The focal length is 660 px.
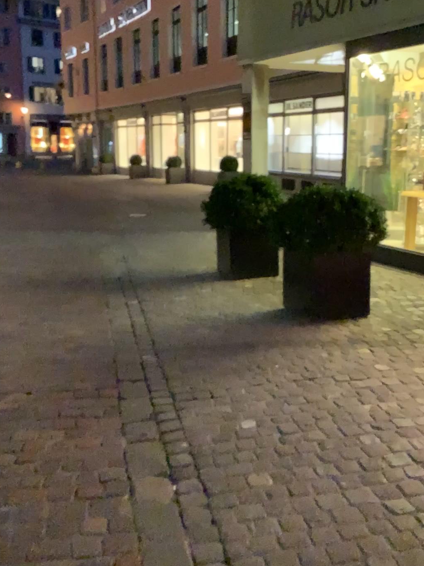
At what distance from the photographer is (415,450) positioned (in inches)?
108

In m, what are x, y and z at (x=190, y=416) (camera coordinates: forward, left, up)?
(3.19, 0.10, -0.63)

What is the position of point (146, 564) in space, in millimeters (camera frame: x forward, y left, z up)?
(2076, 197, -856)

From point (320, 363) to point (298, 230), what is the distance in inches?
46.3

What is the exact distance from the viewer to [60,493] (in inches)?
96.9

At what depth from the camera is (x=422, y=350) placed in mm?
3968

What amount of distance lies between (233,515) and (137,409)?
3.40 feet

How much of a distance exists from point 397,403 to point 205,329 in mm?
1732

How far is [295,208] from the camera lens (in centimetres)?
465

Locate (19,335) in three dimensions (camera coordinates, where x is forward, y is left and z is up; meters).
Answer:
(4.40, 1.25, -0.34)

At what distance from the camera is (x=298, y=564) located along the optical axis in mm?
2059

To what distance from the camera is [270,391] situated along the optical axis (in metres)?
3.47

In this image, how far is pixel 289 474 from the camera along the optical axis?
102 inches

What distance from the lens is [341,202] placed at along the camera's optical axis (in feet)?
14.9

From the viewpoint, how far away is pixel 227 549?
215cm
